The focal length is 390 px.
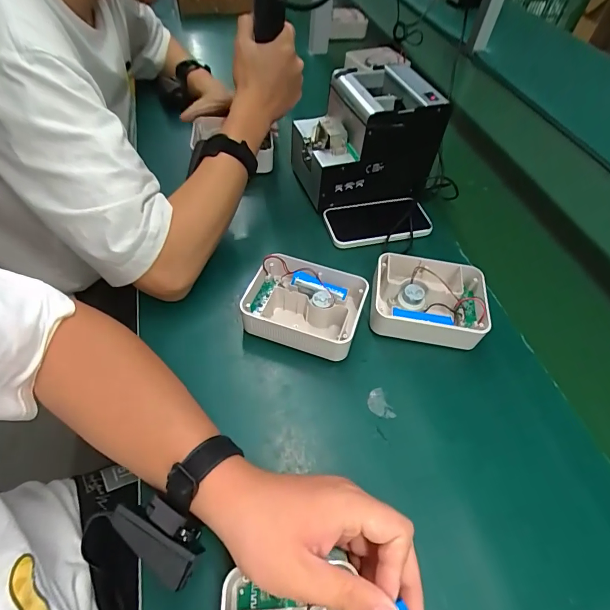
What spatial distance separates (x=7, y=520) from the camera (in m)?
0.30

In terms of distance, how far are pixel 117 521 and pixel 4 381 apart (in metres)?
0.15

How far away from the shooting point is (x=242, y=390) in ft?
1.35

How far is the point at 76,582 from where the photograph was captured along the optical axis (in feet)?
1.19

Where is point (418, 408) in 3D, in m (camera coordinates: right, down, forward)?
(0.118, 0.107, 0.401)

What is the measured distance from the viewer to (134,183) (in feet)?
1.29

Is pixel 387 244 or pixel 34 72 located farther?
pixel 387 244

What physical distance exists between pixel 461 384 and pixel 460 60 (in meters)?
1.00

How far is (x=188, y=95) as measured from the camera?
710 millimetres

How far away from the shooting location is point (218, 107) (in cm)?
61.6

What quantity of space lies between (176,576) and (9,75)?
0.43m

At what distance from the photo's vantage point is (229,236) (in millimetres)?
573

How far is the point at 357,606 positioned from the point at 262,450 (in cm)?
15.0

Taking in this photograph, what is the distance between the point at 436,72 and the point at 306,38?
16.87 inches

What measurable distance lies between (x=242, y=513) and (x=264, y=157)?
0.52 metres

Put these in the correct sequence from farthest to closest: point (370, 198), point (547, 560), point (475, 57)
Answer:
point (475, 57), point (370, 198), point (547, 560)

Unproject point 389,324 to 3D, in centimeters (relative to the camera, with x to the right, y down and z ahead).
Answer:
(9.4, 2.2, 43.0)

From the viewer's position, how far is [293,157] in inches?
25.41

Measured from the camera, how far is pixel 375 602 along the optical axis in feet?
0.81

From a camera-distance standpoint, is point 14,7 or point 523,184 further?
point 523,184

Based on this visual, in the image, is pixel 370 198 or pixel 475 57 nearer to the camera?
pixel 370 198

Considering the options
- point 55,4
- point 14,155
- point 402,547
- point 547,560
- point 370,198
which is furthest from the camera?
point 370,198

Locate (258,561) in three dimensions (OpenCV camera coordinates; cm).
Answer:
(-3.1, 16.9, 25.4)
